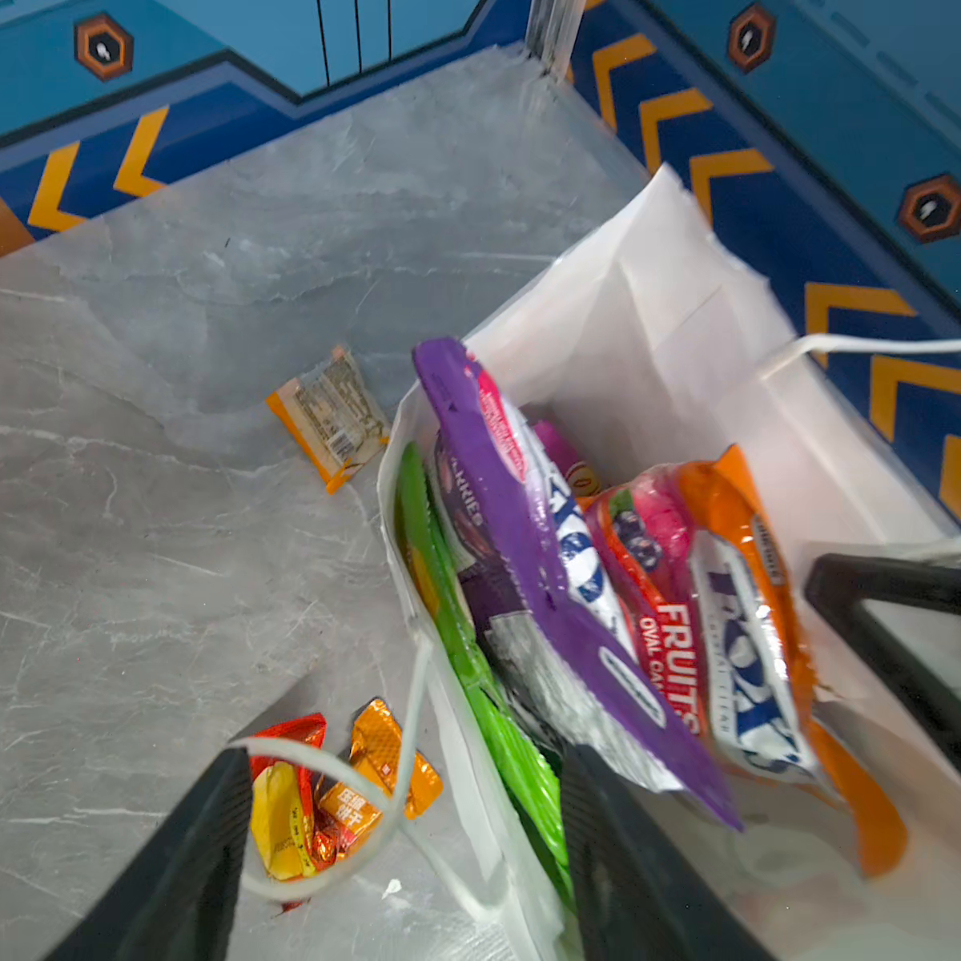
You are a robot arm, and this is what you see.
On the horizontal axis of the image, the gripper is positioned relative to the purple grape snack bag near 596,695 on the left.
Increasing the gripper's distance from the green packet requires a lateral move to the left.
